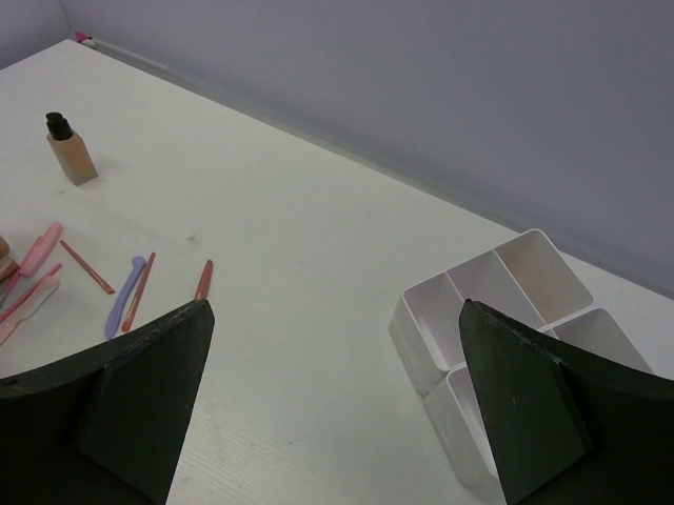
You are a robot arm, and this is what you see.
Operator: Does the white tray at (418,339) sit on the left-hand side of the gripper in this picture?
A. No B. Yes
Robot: A.
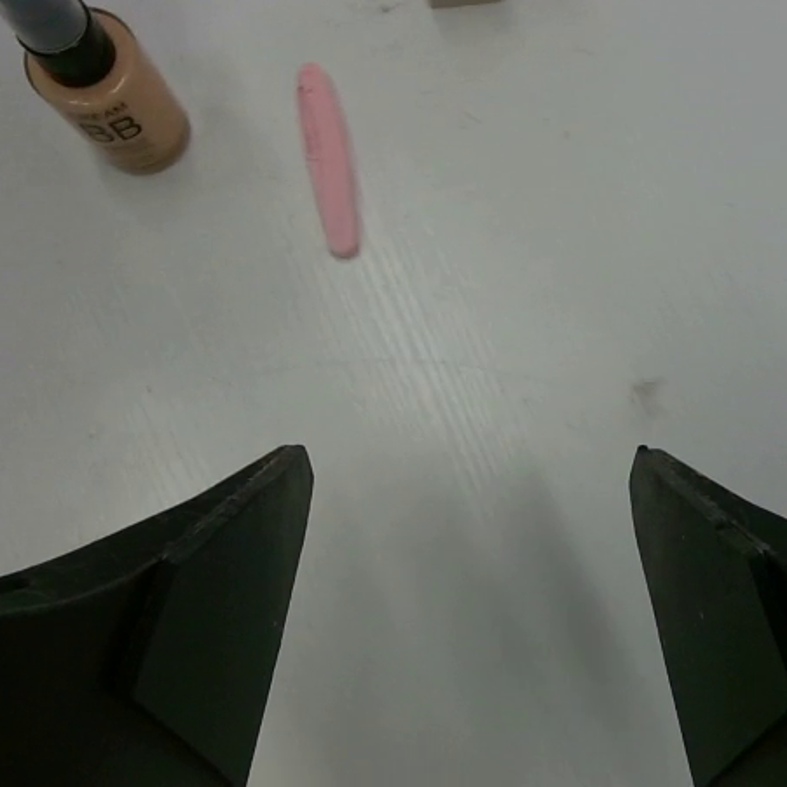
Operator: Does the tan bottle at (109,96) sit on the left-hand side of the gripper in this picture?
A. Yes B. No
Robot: A.
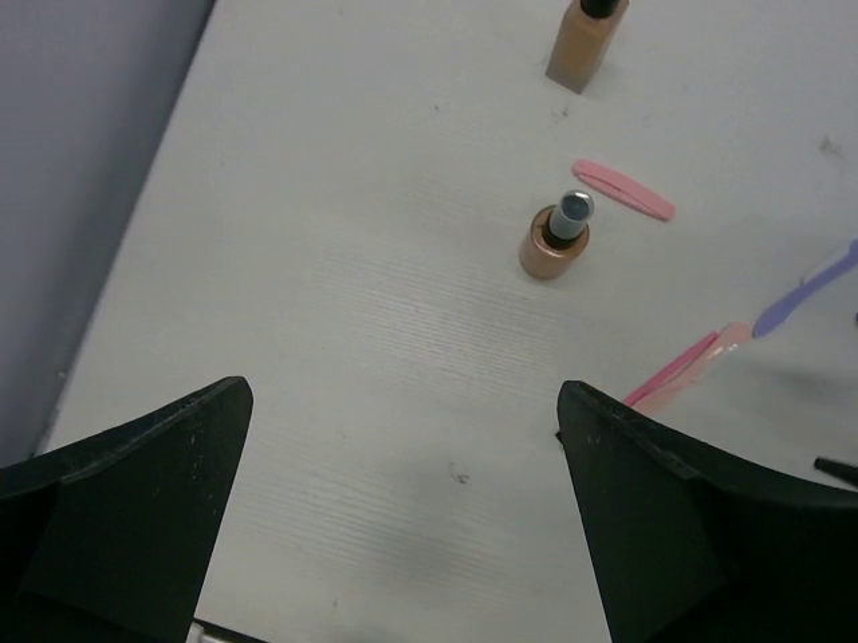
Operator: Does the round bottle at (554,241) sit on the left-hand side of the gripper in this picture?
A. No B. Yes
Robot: A.
